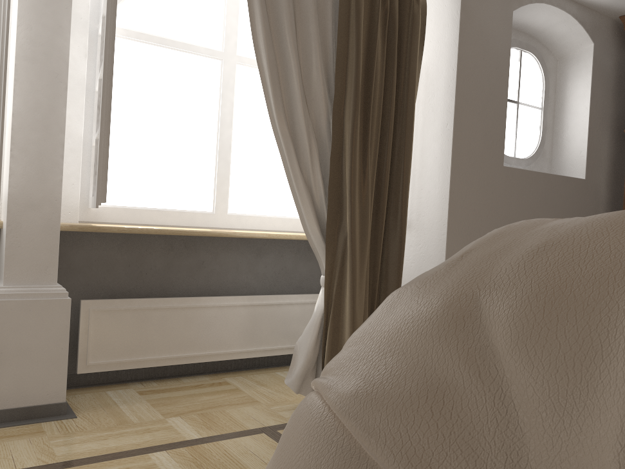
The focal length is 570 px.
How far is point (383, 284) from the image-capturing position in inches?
112

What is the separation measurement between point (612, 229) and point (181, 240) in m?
2.81

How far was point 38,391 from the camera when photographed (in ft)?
7.69

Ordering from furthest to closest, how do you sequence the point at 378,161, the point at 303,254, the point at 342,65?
the point at 303,254
the point at 378,161
the point at 342,65

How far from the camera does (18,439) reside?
7.04ft

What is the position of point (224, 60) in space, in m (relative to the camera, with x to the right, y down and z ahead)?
(-0.50, -1.00, 3.29)

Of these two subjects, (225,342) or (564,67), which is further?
(564,67)

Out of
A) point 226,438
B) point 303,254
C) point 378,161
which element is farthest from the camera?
point 303,254

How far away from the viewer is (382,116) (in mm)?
2837

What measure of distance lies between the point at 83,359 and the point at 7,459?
0.78 metres

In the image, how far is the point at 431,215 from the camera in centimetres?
302

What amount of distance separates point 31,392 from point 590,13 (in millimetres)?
3712

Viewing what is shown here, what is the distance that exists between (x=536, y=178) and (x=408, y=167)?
3.13ft

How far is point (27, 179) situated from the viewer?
91.5 inches

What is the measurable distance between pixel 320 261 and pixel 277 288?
72 centimetres

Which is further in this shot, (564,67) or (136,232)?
(564,67)

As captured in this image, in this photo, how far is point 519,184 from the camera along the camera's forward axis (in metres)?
3.23

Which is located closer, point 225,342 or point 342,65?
point 342,65

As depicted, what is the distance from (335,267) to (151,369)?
1158mm

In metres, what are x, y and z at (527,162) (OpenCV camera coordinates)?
(1.37, -0.46, 3.62)

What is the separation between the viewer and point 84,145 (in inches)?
114

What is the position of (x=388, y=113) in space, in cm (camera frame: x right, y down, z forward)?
(38, -60, 281)

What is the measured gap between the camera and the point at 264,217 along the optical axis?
11.4ft
